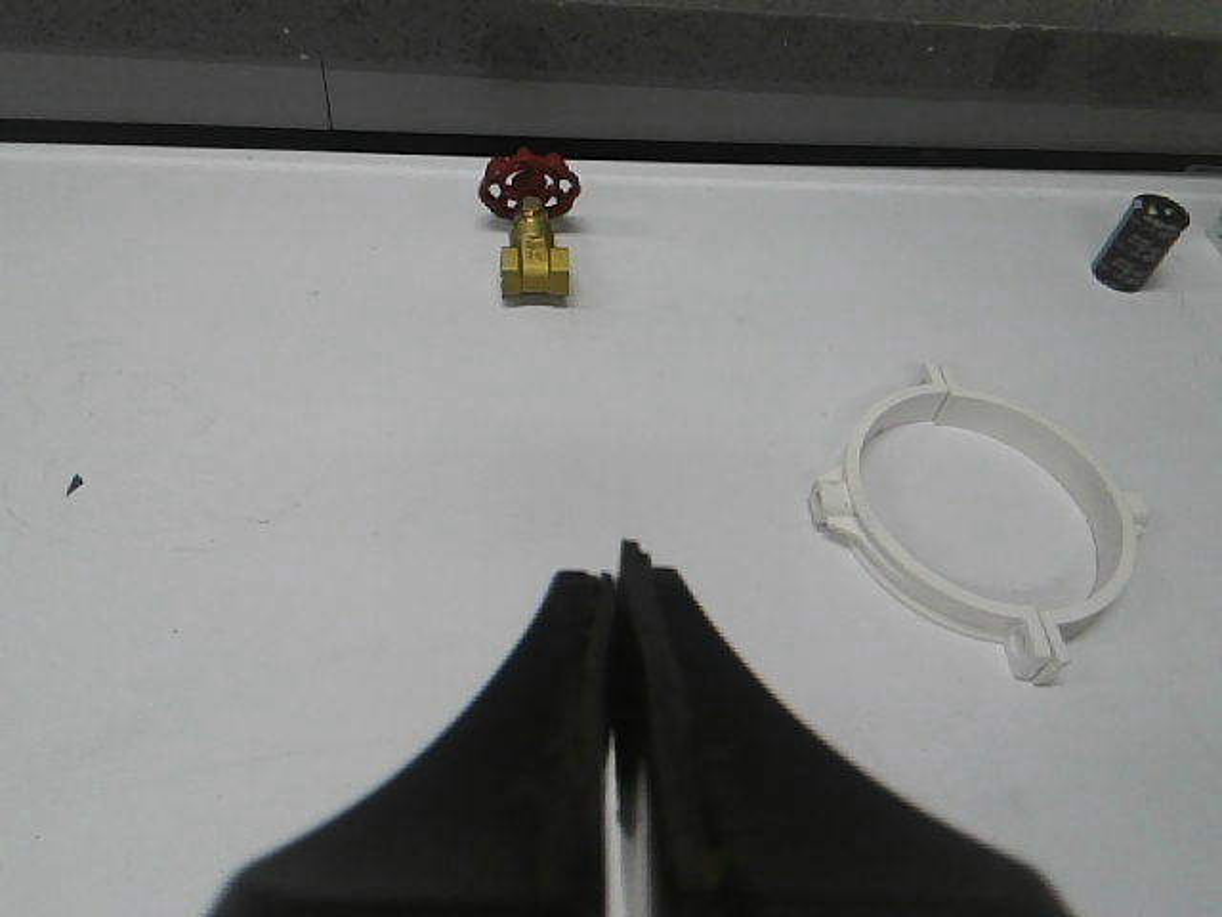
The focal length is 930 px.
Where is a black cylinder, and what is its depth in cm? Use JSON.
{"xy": [1152, 224], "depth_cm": 48.8}
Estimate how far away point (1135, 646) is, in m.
0.375
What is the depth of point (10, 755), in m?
0.308
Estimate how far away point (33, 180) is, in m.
0.488
